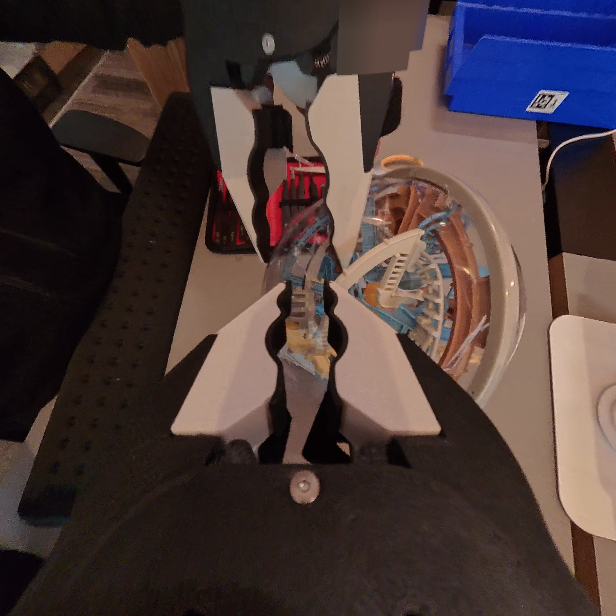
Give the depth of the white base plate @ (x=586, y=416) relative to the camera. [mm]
283
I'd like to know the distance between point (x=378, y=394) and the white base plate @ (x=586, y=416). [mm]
367
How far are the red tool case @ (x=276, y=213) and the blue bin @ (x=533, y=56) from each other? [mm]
406
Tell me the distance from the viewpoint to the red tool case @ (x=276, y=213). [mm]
376
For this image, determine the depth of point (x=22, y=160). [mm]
239
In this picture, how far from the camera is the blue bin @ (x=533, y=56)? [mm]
350
